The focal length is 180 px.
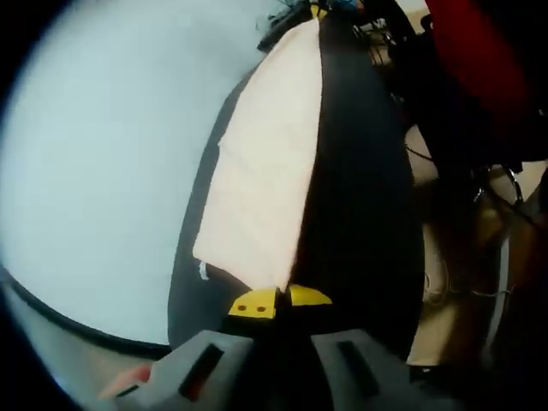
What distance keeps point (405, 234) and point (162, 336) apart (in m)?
0.83

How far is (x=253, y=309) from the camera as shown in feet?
0.28

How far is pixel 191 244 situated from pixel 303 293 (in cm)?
42.8

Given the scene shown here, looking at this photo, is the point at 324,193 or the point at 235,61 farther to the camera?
the point at 235,61

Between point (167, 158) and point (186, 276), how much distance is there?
0.46 metres

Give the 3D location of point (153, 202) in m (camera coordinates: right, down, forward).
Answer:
(-0.461, -0.016, 0.556)

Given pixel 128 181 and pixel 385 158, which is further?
pixel 128 181

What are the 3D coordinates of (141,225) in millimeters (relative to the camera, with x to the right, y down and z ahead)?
(-491, 67, 514)

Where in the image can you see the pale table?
(111, 171)

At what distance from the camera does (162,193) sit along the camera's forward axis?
583 millimetres

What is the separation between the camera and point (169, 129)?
23.99 inches

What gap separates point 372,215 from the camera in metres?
0.14

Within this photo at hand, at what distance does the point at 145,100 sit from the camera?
517 millimetres

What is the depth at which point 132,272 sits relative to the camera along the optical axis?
1.504ft

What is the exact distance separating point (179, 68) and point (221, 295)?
1004 mm

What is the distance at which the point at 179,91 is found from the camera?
62.9 centimetres

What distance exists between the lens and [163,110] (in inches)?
22.86

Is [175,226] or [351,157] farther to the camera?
[175,226]

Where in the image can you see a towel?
(265, 188)
